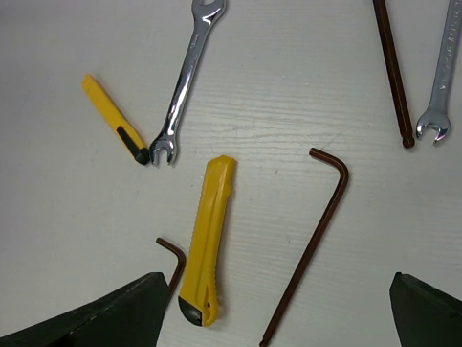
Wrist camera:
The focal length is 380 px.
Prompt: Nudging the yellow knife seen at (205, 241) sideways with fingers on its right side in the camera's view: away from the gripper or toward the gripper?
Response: Away from the gripper

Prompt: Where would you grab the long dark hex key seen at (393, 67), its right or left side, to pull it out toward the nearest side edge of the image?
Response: Right

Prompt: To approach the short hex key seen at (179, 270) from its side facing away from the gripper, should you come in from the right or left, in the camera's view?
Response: Left

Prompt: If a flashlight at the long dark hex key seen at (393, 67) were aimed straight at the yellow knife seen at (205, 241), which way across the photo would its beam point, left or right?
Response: Left

